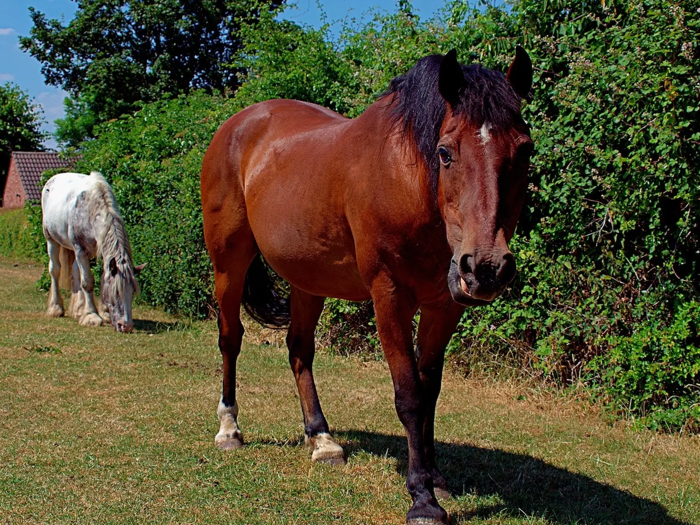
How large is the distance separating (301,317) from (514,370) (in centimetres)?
230

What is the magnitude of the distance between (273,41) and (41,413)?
750 centimetres

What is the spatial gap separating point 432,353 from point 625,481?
1.52 metres

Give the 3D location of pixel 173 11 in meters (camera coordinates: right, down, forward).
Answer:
(-8.76, -12.48, 34.24)

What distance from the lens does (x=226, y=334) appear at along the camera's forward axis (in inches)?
197

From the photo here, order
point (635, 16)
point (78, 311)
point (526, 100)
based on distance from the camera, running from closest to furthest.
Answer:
point (635, 16) → point (526, 100) → point (78, 311)

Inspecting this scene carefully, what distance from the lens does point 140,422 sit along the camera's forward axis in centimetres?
524

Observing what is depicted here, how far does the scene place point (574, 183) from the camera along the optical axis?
533 centimetres

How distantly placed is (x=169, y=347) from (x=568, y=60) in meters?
5.61

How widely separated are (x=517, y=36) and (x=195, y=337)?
5566mm

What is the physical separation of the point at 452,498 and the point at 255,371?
379 centimetres

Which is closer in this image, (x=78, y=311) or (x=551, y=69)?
(x=551, y=69)

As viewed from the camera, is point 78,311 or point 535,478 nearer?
point 535,478

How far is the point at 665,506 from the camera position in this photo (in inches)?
149

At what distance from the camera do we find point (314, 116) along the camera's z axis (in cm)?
488

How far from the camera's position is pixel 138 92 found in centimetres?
3533

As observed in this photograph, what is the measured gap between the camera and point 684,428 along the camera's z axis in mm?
4924

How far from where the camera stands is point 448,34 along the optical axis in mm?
6650

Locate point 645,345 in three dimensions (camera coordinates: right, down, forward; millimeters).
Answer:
(2151, 603, 4991)

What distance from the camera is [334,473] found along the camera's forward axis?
13.8 ft

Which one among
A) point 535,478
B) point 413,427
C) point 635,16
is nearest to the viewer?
point 413,427

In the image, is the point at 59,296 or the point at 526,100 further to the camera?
the point at 59,296

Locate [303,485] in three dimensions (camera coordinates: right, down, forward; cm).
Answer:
(-27, 131, 399)
